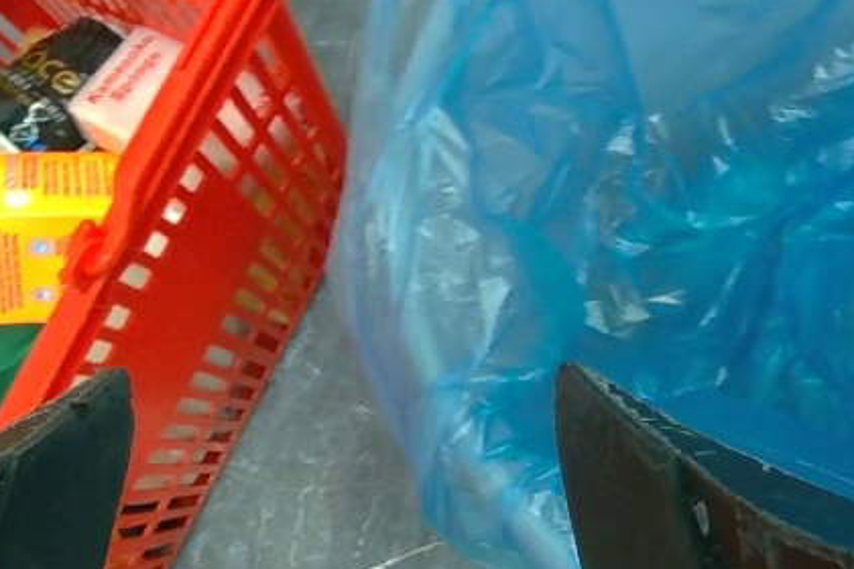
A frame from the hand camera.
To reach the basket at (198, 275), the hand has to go left.
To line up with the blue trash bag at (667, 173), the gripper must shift right.
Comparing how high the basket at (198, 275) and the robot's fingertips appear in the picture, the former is higher.
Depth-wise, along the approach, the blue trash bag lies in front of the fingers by 5.1 in.
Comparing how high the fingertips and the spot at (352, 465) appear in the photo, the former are higher.
